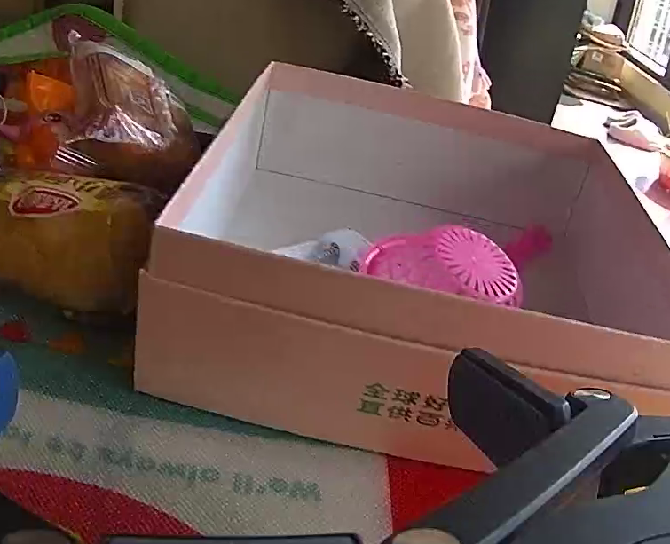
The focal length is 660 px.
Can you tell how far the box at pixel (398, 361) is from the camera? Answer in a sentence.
The range from the camera to the box at pixel (398, 361) is 0.201 meters.

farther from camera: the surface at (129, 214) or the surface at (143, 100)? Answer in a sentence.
Of the surface at (129, 214) and the surface at (143, 100), the one farther from the camera is the surface at (143, 100).

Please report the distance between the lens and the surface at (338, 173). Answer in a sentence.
From the viewpoint of this photo, the surface at (338, 173) is 0.381 meters away.

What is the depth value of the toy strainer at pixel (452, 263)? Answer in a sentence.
Looking through the camera, the toy strainer at pixel (452, 263) is about 0.262 meters away.

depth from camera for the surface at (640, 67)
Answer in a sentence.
The distance from the camera to the surface at (640, 67) is 3.037 meters.

